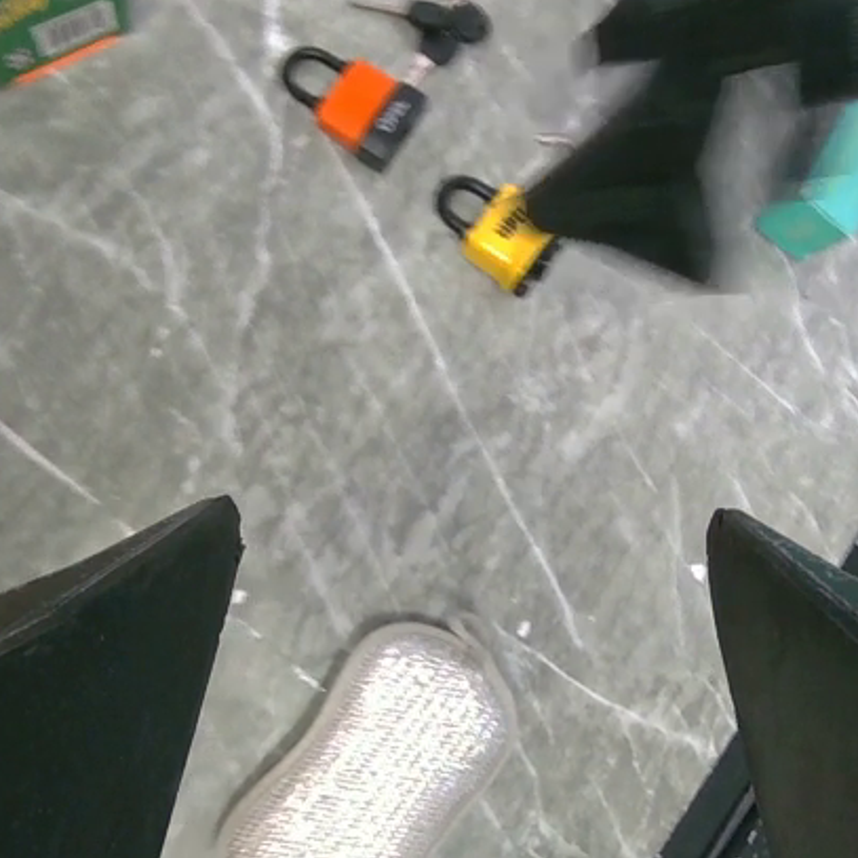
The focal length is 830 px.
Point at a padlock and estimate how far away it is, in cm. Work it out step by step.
Pixel: (369, 112)
Edges: (284, 59), (406, 137)
Span in the image = sqrt((406 - 284)**2 + (137 - 59)**2) = 145 px
Actual span ~ 7.7 cm
Distance from the camera = focal length * actual span / span in the image = 830 * 7.7 / 145 = 44.1 cm
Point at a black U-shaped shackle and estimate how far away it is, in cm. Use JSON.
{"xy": [458, 186], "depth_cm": 44.6}
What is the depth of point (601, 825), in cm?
42.6
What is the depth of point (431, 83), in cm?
45.2
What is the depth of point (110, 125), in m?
0.397
